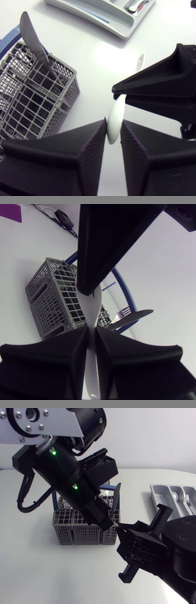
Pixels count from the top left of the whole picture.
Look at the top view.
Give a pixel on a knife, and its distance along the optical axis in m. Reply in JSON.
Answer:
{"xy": [31, 39], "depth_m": 0.145}

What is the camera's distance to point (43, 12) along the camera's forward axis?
15.51 inches

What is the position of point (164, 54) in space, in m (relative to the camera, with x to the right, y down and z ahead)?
(0.196, -0.127, 0.371)

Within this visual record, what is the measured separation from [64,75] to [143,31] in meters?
0.306

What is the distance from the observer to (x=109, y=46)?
37.0 centimetres

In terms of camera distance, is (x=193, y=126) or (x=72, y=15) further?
(x=72, y=15)

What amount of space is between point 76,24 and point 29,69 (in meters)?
0.240

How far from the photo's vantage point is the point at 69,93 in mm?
254

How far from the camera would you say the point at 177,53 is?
4.55 inches

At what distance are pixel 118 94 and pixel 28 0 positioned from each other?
554 mm

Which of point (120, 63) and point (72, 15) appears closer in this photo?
point (120, 63)

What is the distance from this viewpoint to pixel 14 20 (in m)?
0.385

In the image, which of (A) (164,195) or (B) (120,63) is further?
(B) (120,63)

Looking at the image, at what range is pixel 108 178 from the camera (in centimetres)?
29.9

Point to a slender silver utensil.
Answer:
[113, 110]

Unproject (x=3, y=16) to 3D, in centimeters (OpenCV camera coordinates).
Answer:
(-38.1, -30.1, 39.0)

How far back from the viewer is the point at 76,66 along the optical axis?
354 millimetres

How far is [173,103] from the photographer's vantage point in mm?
115
